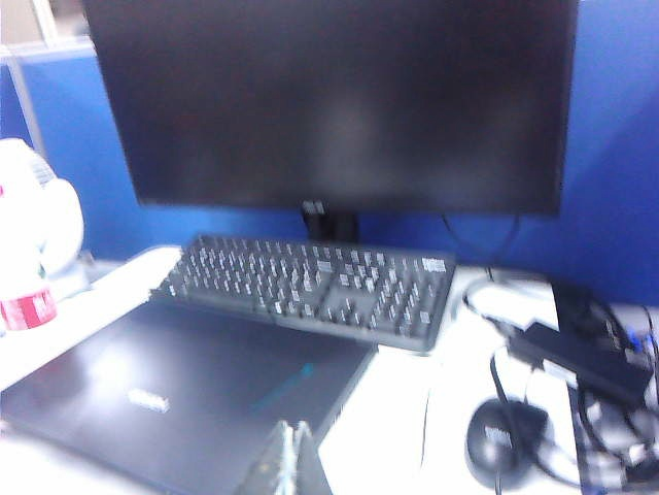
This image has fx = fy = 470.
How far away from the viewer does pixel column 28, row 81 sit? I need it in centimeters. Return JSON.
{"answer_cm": 89.9}
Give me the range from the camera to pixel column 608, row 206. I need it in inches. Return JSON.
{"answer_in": 26.1}
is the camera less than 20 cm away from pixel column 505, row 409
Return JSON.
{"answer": false}
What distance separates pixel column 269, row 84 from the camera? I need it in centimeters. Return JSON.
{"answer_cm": 59.4}
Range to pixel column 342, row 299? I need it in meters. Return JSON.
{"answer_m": 0.613}
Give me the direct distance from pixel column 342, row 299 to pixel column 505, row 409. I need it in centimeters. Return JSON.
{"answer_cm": 25.9}
